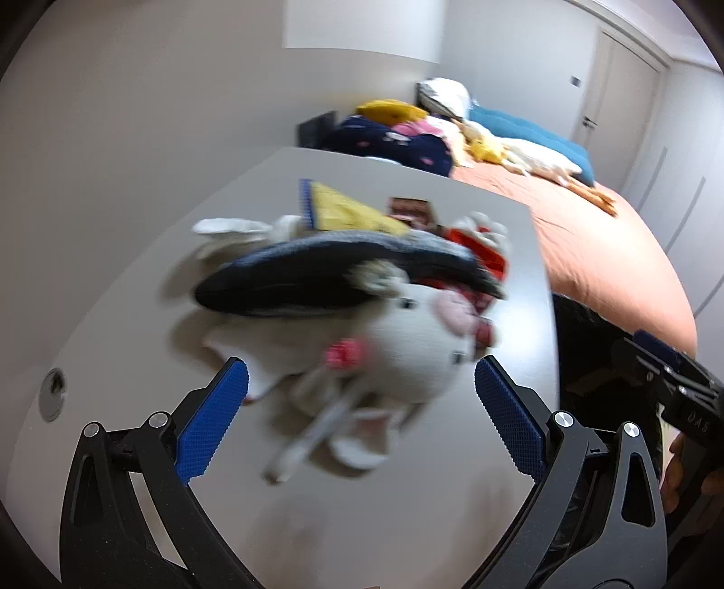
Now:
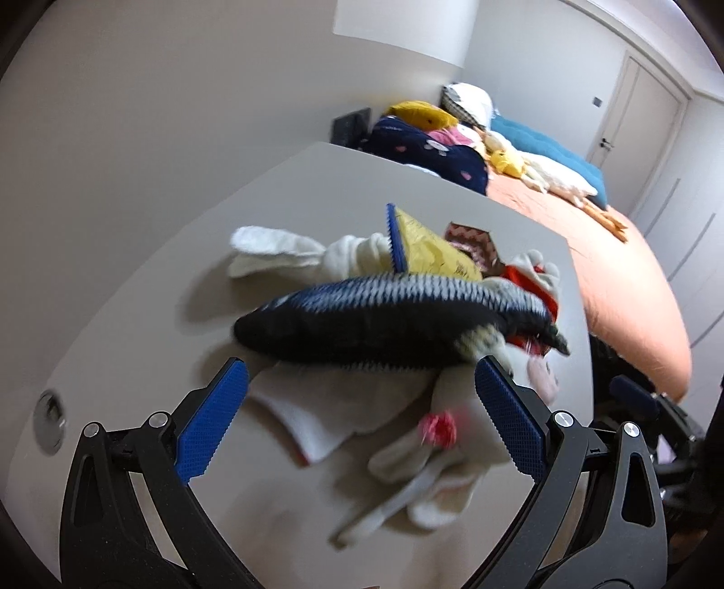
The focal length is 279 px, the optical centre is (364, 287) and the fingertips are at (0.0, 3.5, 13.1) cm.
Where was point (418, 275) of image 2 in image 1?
[330, 231]
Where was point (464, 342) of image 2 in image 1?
[351, 273]
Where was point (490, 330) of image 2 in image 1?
[383, 265]
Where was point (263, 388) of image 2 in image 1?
[216, 339]
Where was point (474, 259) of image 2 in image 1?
[413, 226]
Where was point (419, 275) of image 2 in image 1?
[330, 230]
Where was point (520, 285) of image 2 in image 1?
[459, 243]
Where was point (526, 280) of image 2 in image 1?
[467, 239]
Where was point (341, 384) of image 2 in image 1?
[279, 332]
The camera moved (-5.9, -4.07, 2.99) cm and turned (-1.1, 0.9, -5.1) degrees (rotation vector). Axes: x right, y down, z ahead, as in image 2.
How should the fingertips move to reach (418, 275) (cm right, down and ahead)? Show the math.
In image 1: (330, 231)
Lens distortion: small
Corrected for the turn = (330, 231) rotated by (1.1, -0.9, 5.1) degrees = (331, 222)
Disparity in x = 331 − 418 = -87 px
Pixels from centre = 331 − 364 = -33 px
Depth = (focal length × move right − pixels from centre × move ahead) ÷ disparity = (279 × (-5.9) − (-33) × 2.99) ÷ (-87) = (-1646.1 − (-98.67)) ÷ (-87) = -1547.43 ÷ (-87) = 17.8 cm
Right of the camera = (x − centre x) × depth ÷ focal length = (418 − 364) × 17.8 ÷ 279 = 3.4 cm
Down from the camera = (y − centre y) × depth ÷ focal length = (275 − 287) × 17.8 ÷ 279 = -0.8 cm
Offset = (right, down, depth) − fingertips = (3.4, -0.8, 17.8) − (0.0, 3.5, 13.1) = (3.4, -4.3, 4.7) cm
If I closed now, would that point be between the fingertips? no
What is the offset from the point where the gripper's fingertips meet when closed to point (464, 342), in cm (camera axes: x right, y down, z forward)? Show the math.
In image 1: (351, 273)
Lens distortion: small
Corrected for the turn = (351, 273) rotated by (1.1, -0.9, 5.1) degrees = (348, 266)
Disparity in x = 348 − 464 = -116 px
Pixels from centre = 348 − 364 = -16 px
Depth = (focal length × move right − pixels from centre × move ahead) ÷ disparity = (279 × (-5.9) − (-16) × 2.99) ÷ (-116) = (-1646.1 − (-47.84)) ÷ (-116) = -1598.26 ÷ (-116) = 13.8 cm
Right of the camera ≈ 5.2 cm
Down from the camera ≈ 2.9 cm
Offset = (right, down, depth) − fingertips = (5.2, 2.9, 13.8) − (0.0, 3.5, 13.1) = (5.2, -0.6, 0.7) cm
If I closed now, would that point be between the fingertips? no
